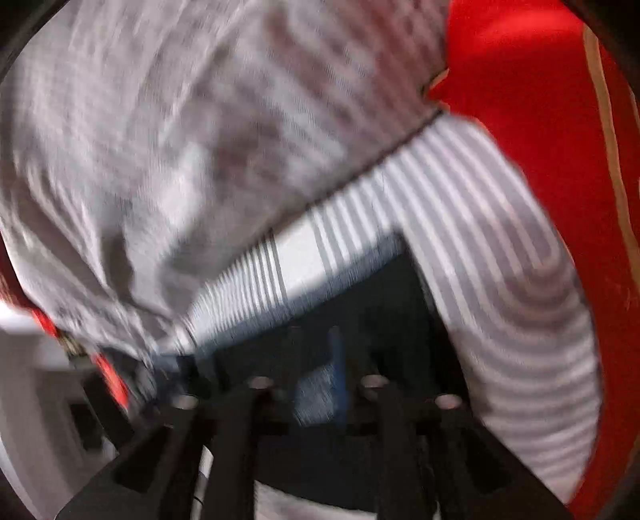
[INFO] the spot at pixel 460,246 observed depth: 125 mm
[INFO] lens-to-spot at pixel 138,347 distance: 671 mm
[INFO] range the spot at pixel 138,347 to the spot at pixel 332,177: 859 mm
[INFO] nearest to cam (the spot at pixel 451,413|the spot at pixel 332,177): The spot at pixel 451,413
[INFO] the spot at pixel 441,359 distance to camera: 124 mm
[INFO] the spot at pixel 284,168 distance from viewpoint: 174 mm
